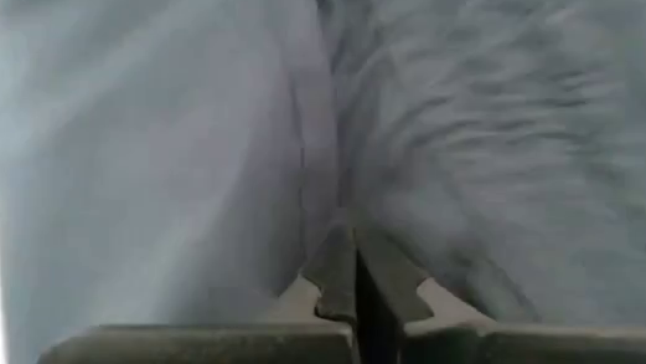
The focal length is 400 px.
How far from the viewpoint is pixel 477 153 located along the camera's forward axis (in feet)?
0.43

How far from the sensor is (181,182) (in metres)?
0.14

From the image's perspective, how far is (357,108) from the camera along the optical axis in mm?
138

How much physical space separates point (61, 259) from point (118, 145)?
46mm

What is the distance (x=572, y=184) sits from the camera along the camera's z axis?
0.12 metres

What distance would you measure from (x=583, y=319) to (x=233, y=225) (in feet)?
0.35

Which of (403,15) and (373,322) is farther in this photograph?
(403,15)

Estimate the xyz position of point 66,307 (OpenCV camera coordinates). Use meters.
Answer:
(-0.092, 0.045, 0.140)

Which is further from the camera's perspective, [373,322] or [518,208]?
[518,208]

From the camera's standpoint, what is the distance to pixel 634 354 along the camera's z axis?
0.04 m

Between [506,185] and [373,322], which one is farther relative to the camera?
[506,185]

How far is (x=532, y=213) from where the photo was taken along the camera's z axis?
0.12 meters

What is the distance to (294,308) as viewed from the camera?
63 millimetres

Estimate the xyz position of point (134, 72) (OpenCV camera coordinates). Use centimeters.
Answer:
(-7.3, -4.2, 15.0)

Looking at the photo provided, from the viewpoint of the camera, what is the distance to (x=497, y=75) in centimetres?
13.4

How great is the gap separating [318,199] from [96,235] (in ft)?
0.27

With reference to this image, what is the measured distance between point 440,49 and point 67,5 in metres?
0.15

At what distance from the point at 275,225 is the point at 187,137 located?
0.149 ft

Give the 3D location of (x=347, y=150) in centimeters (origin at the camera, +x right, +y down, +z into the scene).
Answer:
(0.8, -1.1, 13.7)

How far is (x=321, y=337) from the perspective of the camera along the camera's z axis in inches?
1.38

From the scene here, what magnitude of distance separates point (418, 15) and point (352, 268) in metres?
0.10
